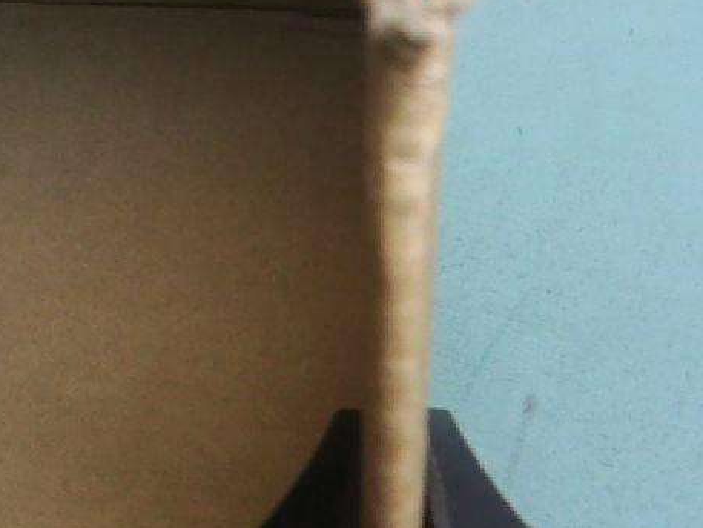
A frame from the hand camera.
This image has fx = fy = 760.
Depth reading at the bench cover at (662, 240) (inches)?

around 15.4 inches

If you measured straight from the bench cover at (662, 240) to the point at (634, 401) with a ruler, what would you get (inches)?

around 3.4 inches

Quick one: depth of the point at (634, 401) (inches)?

around 14.7 inches

camera to the point at (614, 51) distance pls
Use inches.

around 16.2 inches

What distance is the point at (568, 247) from the camera at (inches)?

around 15.3 inches

Camera distance of the point at (582, 309) (inches)?

around 15.1 inches

How far off is the point at (686, 42) from whoever took this picture (inches)?

around 16.3 inches

